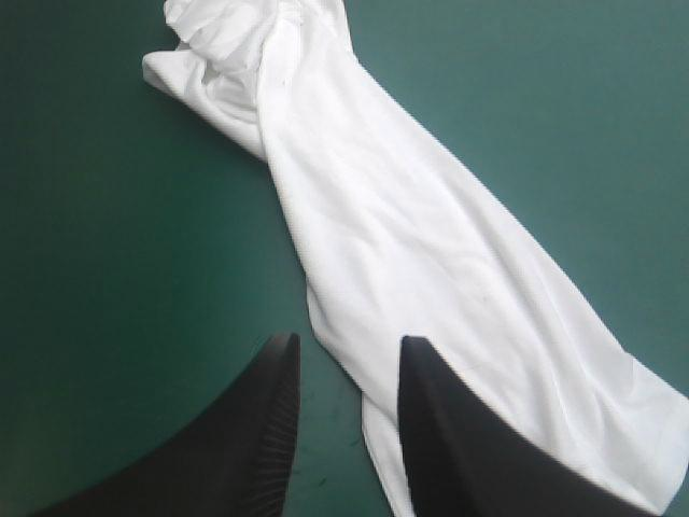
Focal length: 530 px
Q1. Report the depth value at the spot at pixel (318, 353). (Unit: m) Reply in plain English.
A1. Around 0.404 m.

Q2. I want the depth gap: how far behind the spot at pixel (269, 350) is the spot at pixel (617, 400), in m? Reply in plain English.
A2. 0.273 m farther.

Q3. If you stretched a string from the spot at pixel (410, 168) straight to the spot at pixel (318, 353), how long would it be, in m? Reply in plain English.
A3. I'd say 0.173 m.

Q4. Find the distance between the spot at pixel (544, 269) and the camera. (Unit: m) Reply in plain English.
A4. 0.425 m.

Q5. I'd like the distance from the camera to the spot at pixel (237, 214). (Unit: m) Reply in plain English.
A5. Around 0.454 m.

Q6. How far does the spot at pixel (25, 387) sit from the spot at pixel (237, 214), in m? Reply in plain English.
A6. My estimate is 0.201 m.

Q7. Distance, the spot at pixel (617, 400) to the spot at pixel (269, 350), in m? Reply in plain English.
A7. 0.357 m

